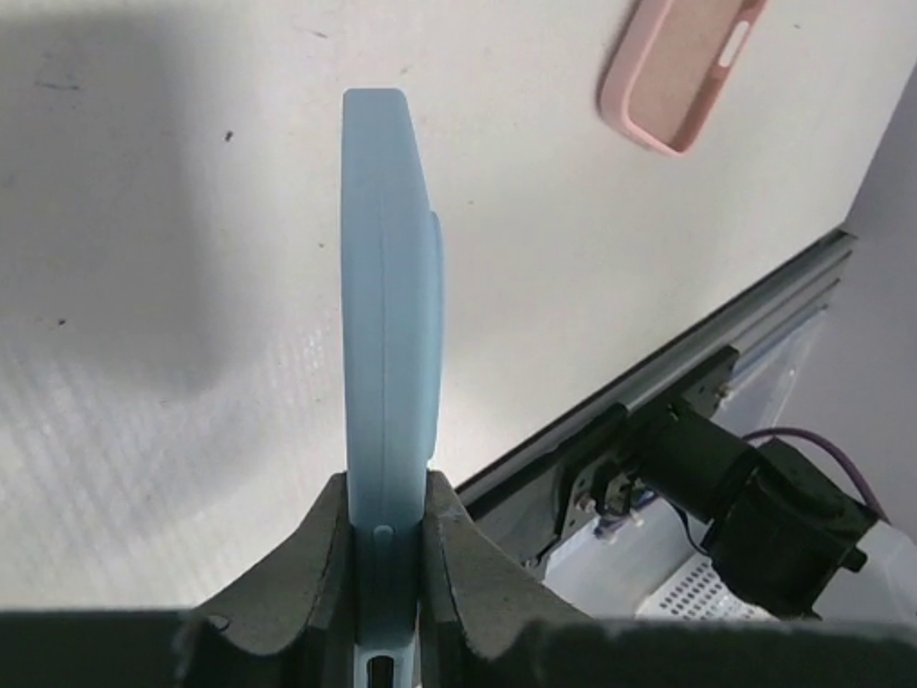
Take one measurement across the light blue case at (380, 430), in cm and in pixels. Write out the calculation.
Real size ≈ 1.3 cm
Endpoints: (347, 430), (435, 430)
Apparent size = 435 − 347 = 88 px
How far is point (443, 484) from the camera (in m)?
0.132
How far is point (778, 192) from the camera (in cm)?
44.8
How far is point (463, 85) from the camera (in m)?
0.223
